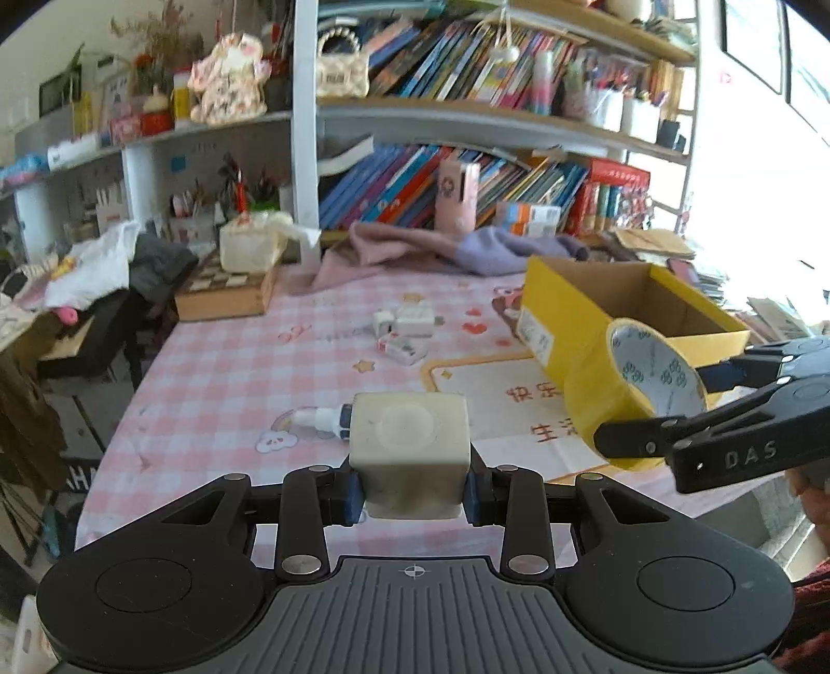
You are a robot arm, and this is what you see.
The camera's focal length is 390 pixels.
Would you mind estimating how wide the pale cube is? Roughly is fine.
About 0.04m, judging by the image.
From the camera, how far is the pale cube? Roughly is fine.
About 0.11m.
